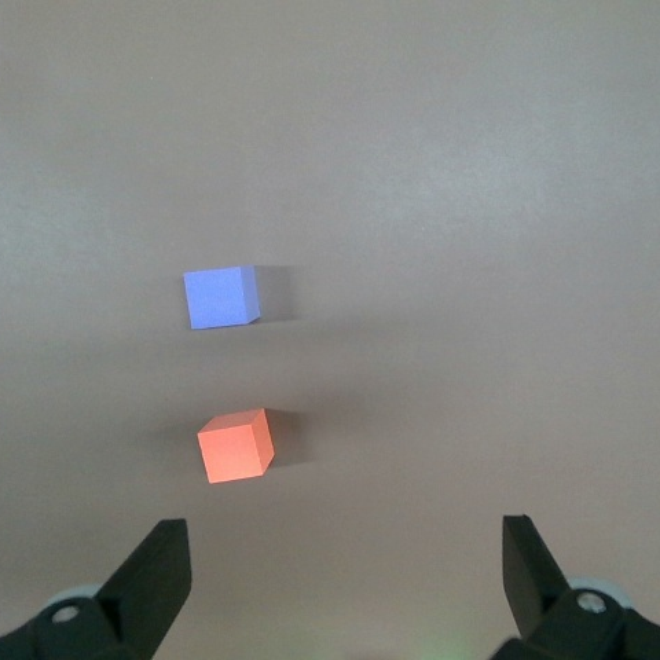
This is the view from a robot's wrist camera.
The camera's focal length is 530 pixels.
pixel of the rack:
not found
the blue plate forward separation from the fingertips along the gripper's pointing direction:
blue plate not found
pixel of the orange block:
(235, 443)
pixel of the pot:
pot not visible
